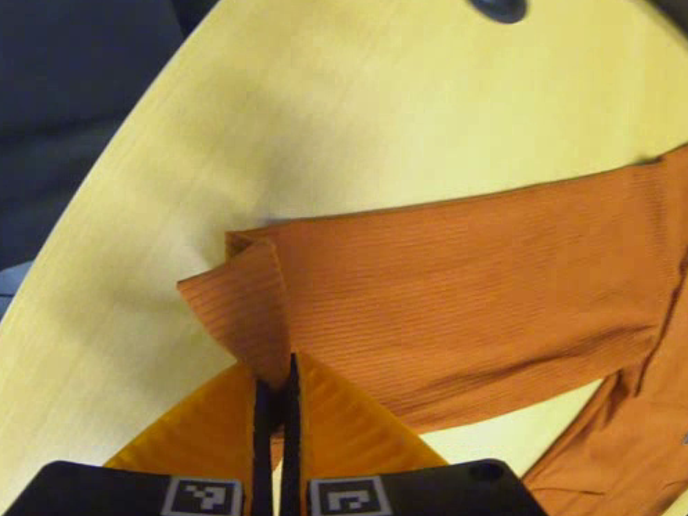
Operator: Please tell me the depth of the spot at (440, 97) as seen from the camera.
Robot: 9.6 inches
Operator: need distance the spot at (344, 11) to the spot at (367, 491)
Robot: 10.4 inches
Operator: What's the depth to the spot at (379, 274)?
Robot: 9.1 inches
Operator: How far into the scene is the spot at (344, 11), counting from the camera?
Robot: 8.9 inches
